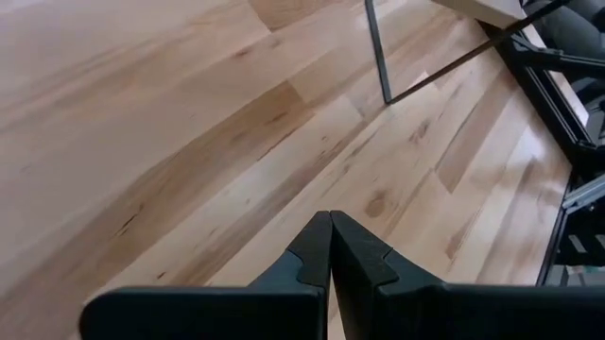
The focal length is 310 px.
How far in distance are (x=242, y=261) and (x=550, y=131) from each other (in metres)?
0.590

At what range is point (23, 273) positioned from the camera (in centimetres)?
17.5

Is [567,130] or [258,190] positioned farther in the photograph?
[567,130]

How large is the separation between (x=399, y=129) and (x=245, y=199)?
0.202 meters

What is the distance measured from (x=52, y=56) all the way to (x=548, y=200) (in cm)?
63.3

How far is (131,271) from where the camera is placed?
19.9 centimetres

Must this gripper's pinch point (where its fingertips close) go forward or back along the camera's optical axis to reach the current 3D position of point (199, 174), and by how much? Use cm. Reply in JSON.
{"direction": "forward", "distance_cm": 12.5}

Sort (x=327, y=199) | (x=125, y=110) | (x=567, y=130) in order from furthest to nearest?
(x=567, y=130) > (x=327, y=199) > (x=125, y=110)

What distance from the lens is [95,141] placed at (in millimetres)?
206

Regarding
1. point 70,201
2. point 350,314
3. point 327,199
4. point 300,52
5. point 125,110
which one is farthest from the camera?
point 300,52

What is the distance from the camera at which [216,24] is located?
0.891 feet

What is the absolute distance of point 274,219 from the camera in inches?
10.04

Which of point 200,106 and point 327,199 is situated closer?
point 200,106

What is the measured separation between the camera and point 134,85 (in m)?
0.227

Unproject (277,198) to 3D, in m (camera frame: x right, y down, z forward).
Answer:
(-0.023, 0.022, 0.261)

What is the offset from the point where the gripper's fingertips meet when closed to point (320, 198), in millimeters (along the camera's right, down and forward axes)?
(5, 5, 171)

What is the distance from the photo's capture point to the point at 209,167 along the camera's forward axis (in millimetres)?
239

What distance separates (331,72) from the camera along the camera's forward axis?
1.061 feet

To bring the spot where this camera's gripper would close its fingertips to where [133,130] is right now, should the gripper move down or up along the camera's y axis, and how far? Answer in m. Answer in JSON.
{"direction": "up", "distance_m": 0.049}

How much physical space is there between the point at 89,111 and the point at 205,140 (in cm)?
7.9

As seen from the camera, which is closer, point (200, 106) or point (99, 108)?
point (99, 108)

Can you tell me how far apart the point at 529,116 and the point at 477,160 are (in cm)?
19.8

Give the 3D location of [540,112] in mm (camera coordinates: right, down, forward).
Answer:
(414, -105, 532)

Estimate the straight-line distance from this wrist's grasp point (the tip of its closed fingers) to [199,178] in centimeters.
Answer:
15.4

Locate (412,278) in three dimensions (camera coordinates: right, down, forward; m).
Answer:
(0.021, 0.021, 0.060)

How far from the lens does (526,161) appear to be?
47.4 cm

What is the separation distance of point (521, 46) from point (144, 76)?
56.2 cm
